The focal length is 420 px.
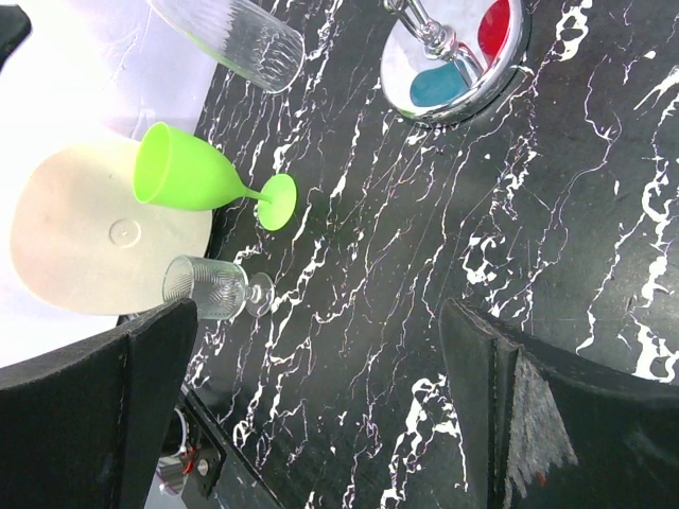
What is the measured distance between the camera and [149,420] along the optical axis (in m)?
0.108

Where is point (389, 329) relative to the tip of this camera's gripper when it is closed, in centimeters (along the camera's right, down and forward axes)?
(5.5, 5.0, 24.6)

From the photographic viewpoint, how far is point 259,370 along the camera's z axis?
0.510m

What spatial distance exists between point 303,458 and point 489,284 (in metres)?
0.270

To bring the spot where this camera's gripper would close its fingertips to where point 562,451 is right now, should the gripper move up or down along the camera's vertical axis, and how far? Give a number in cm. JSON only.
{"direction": "down", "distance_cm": 1.7}

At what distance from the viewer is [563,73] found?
32.5 centimetres

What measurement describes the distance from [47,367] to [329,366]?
1.218 ft

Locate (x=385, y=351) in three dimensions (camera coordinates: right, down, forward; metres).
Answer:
(0.043, 0.088, 0.395)

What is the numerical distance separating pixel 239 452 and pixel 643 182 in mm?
499

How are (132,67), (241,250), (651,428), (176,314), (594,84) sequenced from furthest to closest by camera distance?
(132,67)
(241,250)
(594,84)
(176,314)
(651,428)

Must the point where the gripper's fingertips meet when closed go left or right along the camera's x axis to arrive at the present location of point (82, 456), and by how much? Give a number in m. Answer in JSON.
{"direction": "left", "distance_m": 0.041}

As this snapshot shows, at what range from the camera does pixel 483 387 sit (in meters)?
0.109

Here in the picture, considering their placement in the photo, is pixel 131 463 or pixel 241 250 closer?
pixel 131 463

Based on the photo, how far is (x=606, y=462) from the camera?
63 mm

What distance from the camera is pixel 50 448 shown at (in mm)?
70

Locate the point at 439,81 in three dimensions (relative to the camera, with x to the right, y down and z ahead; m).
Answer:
(0.090, -0.161, 0.377)

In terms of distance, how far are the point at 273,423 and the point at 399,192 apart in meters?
0.297

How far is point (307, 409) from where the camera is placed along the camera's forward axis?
449 mm

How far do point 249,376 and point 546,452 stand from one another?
18.96 inches

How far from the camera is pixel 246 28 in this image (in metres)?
0.308

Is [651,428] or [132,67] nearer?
[651,428]

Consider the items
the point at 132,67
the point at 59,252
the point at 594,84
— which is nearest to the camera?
the point at 594,84

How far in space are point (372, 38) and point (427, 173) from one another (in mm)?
190

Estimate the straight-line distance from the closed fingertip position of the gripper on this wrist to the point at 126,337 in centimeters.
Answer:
6.6

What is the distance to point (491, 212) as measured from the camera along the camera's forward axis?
34.7 centimetres

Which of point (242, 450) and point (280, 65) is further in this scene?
point (242, 450)

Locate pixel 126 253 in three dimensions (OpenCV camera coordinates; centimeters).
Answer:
(-27.1, -0.6, 52.6)
